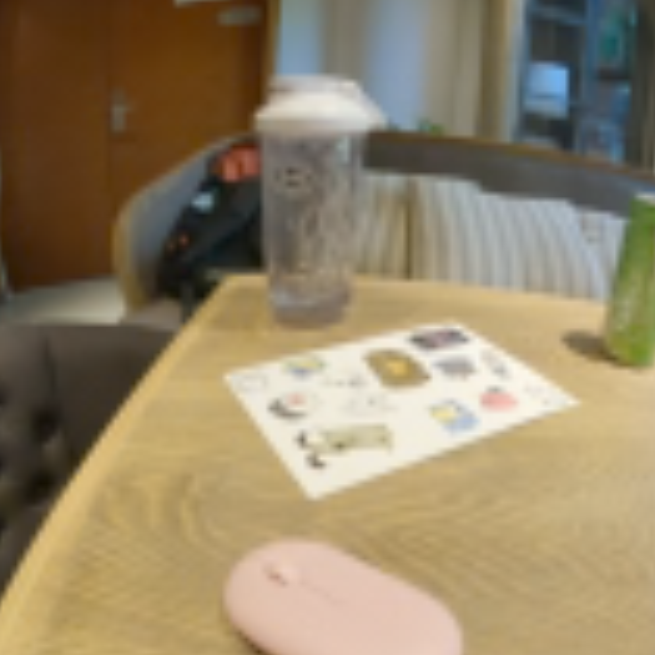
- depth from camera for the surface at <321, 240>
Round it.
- about 0.4 metres
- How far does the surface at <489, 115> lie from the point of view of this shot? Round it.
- about 2.4 metres
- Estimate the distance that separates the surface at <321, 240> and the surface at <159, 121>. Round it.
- about 2.7 metres
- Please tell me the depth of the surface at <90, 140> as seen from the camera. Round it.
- about 2.8 metres
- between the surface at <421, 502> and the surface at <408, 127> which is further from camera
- the surface at <408, 127>
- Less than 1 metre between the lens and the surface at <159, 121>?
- nope
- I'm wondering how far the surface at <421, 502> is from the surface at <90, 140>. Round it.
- about 3.1 metres
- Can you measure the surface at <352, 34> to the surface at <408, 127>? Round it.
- about 0.6 metres
